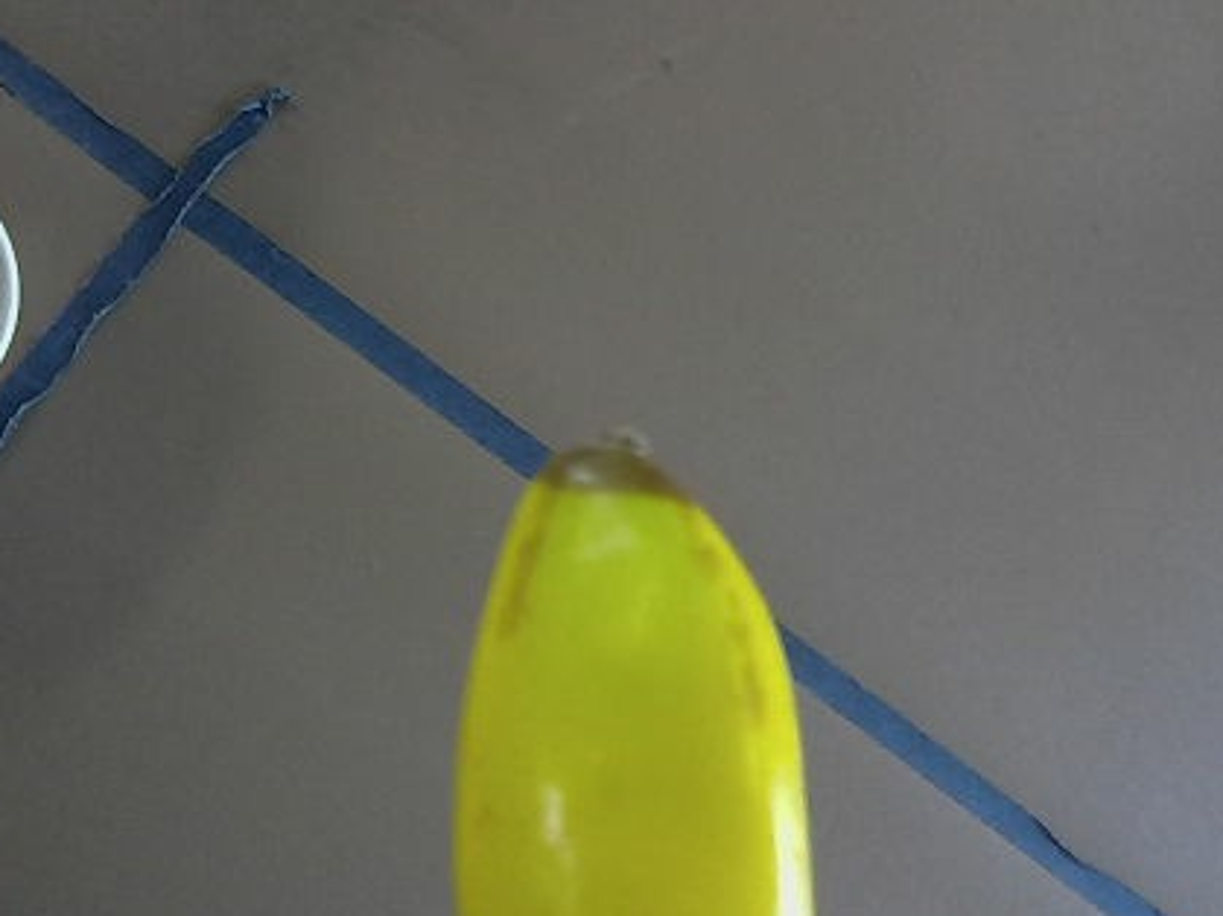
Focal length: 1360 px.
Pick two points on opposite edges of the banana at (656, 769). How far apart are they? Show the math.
Actual size ≈ 3.9 cm
Edges: (459, 779), (800, 762)
Size in pixels = √((800 - 459)² + (779 - 762)²) = 341 px
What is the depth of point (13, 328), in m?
0.319
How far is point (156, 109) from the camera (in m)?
0.334
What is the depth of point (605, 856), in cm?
13.9
